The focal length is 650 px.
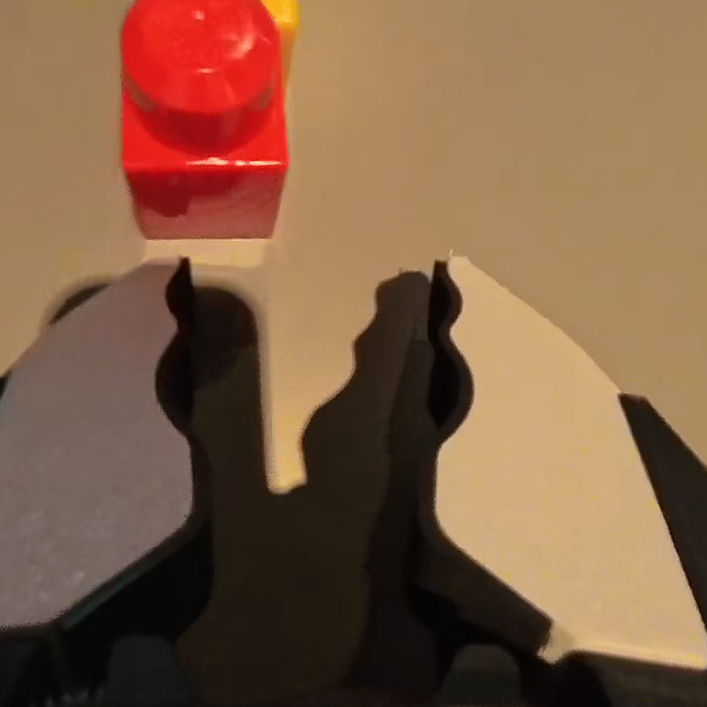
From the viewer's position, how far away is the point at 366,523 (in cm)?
15.1

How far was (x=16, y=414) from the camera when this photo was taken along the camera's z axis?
0.08 meters

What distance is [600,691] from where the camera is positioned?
0.06 meters

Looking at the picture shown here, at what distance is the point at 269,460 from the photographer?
0.15 m

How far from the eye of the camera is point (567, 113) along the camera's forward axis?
0.18 metres

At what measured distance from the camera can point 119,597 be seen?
0.07 metres

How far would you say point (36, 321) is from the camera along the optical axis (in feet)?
0.47

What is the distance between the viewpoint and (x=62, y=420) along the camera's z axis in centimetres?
8.4

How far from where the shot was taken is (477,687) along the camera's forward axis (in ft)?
0.20
